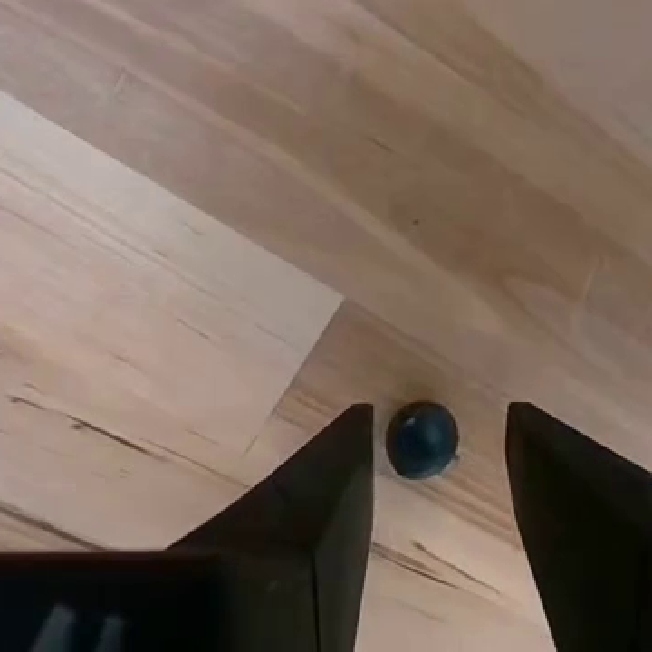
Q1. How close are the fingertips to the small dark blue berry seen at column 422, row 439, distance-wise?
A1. Something like 1.1 centimeters.

